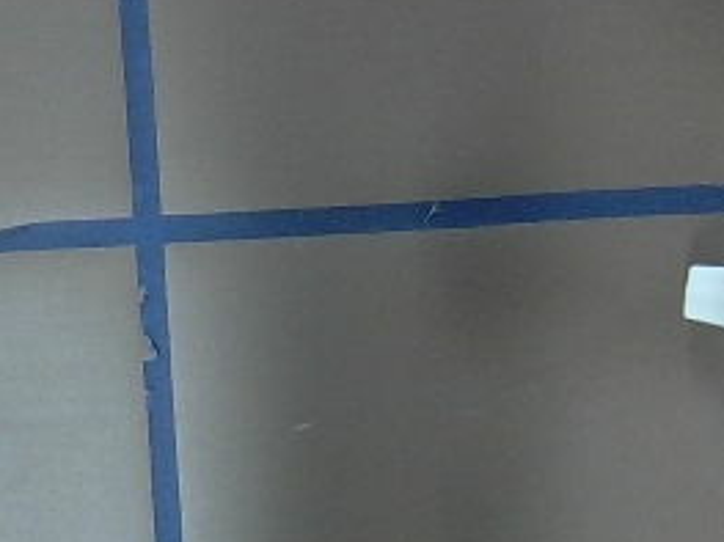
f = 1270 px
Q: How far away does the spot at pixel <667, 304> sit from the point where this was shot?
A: 0.468 metres
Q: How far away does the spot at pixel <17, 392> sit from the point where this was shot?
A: 0.450 metres
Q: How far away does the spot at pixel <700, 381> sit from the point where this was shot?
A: 0.471 metres
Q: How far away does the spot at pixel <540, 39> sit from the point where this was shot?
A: 0.458 metres
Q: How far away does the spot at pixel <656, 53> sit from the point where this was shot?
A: 0.461 metres
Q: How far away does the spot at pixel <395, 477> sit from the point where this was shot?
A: 0.464 metres
